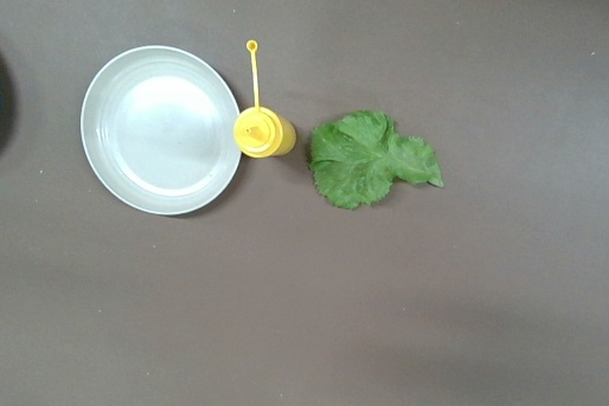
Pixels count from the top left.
The ruffled lettuce leaf, as compared with the beige plate located at x=161, y=129, is found further to the right in the image.
If the yellow squeeze bottle were picked up and set down at the beige plate located at x=161, y=129, it would have traveled across the image to the left.
